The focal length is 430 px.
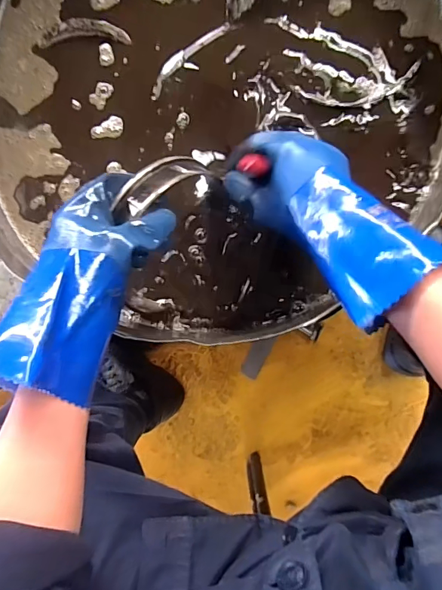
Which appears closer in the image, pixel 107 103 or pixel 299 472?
pixel 107 103

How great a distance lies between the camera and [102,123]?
504 millimetres

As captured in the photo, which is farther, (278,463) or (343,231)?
(278,463)

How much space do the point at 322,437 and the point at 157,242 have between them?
0.58 m

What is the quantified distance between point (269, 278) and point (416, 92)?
26.2 cm

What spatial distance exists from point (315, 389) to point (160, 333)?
1.330ft

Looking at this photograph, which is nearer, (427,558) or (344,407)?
(427,558)

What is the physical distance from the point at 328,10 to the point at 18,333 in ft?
1.56

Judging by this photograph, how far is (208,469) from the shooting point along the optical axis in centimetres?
82.6

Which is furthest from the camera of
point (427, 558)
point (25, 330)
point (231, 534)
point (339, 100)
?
point (339, 100)

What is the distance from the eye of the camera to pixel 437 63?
0.47 metres

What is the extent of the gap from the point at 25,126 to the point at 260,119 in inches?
11.49

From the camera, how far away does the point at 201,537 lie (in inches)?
16.73

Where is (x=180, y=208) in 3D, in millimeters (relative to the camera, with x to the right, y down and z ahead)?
(-47, -99, 487)

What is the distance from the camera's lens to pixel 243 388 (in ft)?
2.68

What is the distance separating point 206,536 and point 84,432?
17.4 cm

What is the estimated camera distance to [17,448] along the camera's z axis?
316 mm

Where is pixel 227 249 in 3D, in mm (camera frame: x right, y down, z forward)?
(8, -52, 489)

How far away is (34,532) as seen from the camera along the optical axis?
30.7 centimetres

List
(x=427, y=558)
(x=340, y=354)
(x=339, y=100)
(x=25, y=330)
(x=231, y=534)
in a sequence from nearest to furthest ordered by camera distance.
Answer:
(x=427, y=558)
(x=25, y=330)
(x=231, y=534)
(x=339, y=100)
(x=340, y=354)

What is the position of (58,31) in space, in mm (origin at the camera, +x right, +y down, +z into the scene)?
(-200, -324, 508)

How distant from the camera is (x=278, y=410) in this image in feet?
2.67

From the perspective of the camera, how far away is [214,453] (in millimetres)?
826
